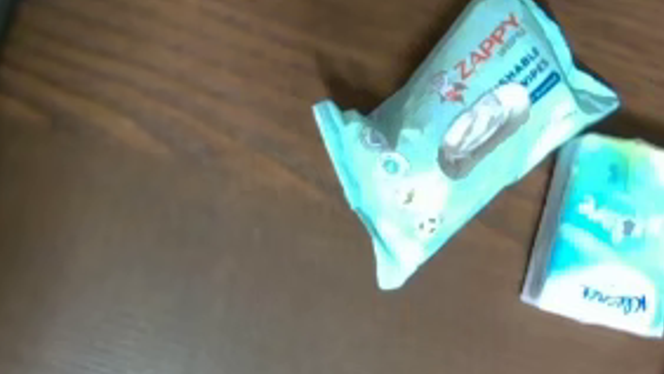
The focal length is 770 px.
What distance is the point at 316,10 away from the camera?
352 mm

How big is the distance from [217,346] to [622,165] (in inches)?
7.20

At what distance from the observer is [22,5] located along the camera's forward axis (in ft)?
1.117

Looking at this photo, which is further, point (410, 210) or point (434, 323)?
point (434, 323)

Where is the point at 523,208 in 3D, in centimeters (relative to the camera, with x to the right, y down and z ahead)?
(8.2, 1.0, 35.3)

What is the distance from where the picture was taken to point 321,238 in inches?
13.54

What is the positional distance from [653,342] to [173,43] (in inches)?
9.79

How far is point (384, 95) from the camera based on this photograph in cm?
35.1

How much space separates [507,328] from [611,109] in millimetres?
101

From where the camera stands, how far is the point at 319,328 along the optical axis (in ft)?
1.118

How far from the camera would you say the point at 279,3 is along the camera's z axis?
35.1 cm

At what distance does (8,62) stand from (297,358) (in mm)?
188

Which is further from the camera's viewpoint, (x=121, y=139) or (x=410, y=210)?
(x=121, y=139)

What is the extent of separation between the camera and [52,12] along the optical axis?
0.341m

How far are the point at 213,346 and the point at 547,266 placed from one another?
14.5cm

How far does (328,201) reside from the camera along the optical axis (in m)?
0.346

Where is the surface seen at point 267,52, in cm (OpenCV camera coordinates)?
(-3.0, -5.9, 34.8)

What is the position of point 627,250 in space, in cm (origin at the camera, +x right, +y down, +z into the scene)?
(11.5, 2.6, 32.4)

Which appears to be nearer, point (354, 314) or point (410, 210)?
point (410, 210)

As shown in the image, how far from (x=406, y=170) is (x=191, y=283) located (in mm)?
106

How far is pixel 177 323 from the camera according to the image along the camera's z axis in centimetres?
33.5
